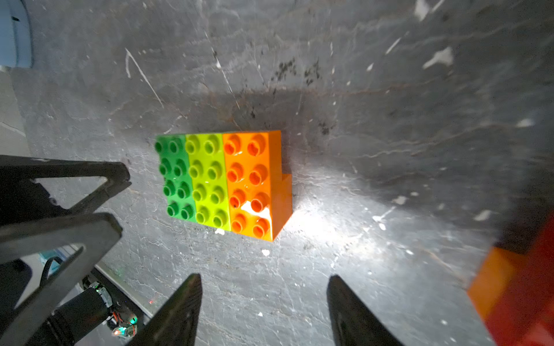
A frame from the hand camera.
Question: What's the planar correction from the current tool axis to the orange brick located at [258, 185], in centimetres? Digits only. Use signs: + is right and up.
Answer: -0.6, 3.2

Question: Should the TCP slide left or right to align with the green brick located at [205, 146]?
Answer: left

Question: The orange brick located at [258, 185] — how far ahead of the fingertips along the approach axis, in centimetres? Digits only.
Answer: 3.6

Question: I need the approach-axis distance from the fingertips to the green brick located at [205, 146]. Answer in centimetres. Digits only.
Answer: 5.5

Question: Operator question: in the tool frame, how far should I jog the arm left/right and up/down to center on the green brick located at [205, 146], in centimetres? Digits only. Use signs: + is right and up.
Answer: -4.1, 4.7

